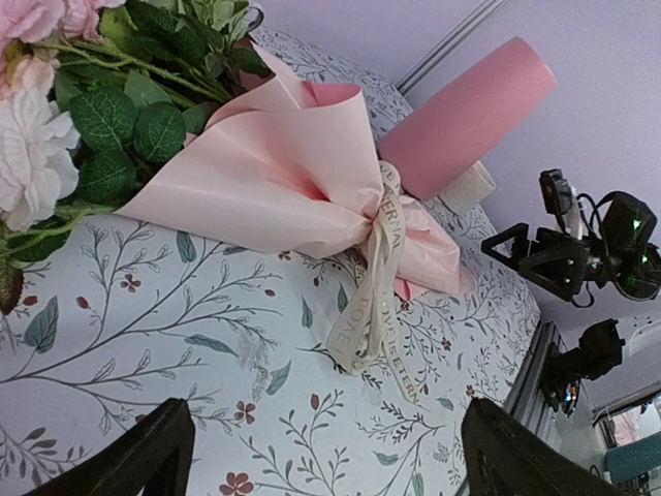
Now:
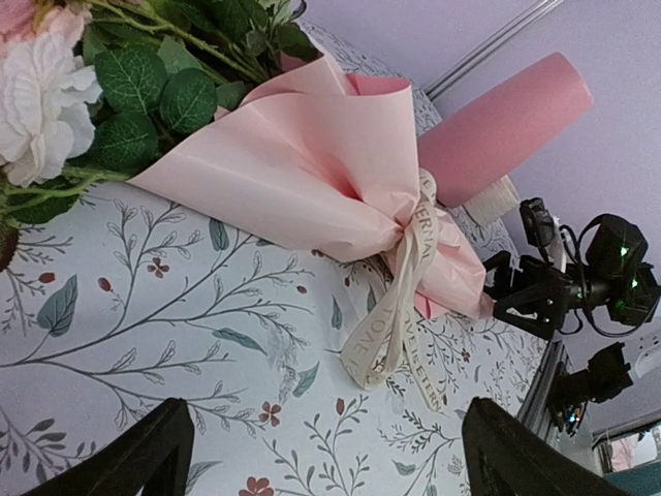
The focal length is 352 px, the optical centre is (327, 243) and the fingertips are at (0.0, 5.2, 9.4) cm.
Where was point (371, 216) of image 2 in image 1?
[339, 214]
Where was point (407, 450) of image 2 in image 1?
[388, 440]
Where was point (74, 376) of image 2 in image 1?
[60, 388]
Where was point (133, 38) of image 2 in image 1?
[100, 75]
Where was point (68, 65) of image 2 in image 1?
[46, 114]
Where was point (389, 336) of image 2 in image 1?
[368, 325]
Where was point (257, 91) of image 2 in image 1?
[220, 113]
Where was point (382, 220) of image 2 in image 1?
[351, 216]
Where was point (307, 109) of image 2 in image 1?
[267, 124]
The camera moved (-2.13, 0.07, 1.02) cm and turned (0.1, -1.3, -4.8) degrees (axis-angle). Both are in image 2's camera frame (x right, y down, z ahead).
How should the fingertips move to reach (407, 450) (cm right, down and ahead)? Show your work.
In image 1: (388, 440)
Lens distortion: too large to triangulate
Estimated depth ~ 23.3 cm
Right of the camera ~ 6.1 cm
Down from the camera ~ 15.8 cm
From the fingertips = (right, down, depth) - fingertips = (6.1, 15.8, 23.3) - (0.0, 5.2, 9.4) = (6.1, 10.6, 13.9) cm
If I closed now, would that point be between the fingertips? no
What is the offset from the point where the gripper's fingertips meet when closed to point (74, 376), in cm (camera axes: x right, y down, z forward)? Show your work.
In image 1: (60, 388)
Lens distortion: too large to triangulate
Estimated depth ~ 12.3 cm
Right of the camera ~ -11.4 cm
Down from the camera ~ 6.0 cm
From the fingertips = (right, down, depth) - fingertips = (-11.4, 6.0, 12.3) - (0.0, 5.2, 9.4) = (-11.4, 0.8, 2.9) cm
If I closed now, would that point be between the fingertips? no
